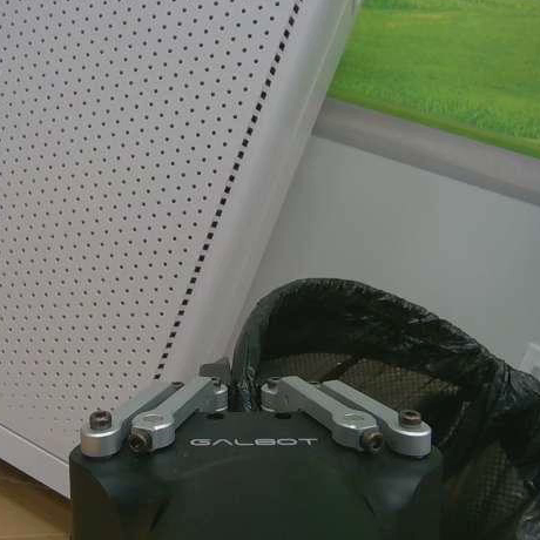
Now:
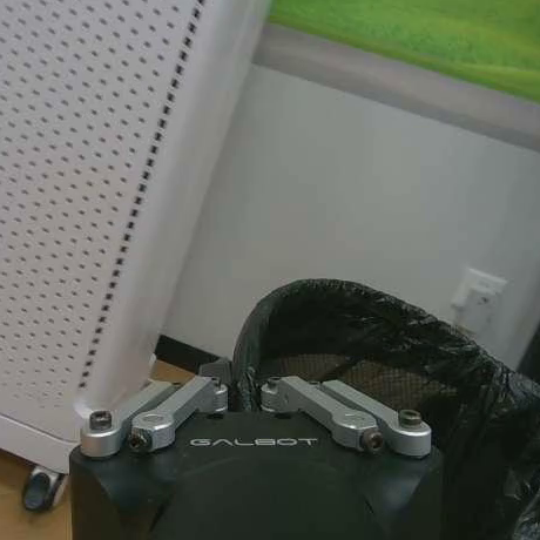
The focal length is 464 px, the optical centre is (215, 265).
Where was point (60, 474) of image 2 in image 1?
hidden
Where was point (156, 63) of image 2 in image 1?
[220, 149]
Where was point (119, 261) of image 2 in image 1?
[175, 323]
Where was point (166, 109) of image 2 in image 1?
[226, 188]
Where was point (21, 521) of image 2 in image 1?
out of view
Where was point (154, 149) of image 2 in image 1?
[213, 223]
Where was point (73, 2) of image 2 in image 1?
[151, 96]
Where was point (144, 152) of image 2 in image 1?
[205, 225]
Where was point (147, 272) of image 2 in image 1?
[200, 334]
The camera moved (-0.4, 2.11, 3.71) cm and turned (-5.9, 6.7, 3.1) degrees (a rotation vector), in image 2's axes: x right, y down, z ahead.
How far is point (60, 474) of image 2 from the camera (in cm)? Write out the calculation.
Same point in image 1: hidden, so can't triangulate
Estimated depth: about 55.3 cm
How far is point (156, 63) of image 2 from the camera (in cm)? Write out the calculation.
Same point in image 1: (220, 149)
Lens distortion: small
Without the rotation = (220, 149) rotated by (5.9, -6.7, -3.1) degrees = (157, 97)
Parallax in y = 97 - 63 = 34 px
Pixels from centre = 97 - 265 = -168 px
Depth = (focal length * move down - pixels from centre * move ahead) / parallax = (464 * 2.11 - (-168) * 3.71) / 34 = (979.04 - (-623.28)) / 34 = 1602.32 / 34 = 47.1 cm
